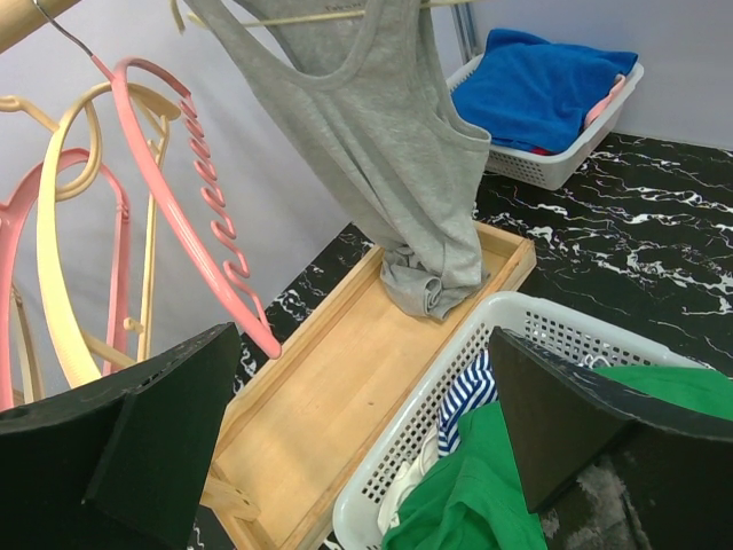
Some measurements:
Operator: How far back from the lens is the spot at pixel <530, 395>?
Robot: 0.115m
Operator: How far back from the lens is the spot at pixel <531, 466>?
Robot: 0.113m
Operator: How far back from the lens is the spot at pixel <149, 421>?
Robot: 0.090m
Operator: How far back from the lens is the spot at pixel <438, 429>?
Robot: 0.486m
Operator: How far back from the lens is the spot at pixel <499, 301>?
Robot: 0.556m
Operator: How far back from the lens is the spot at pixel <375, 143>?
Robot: 0.512m
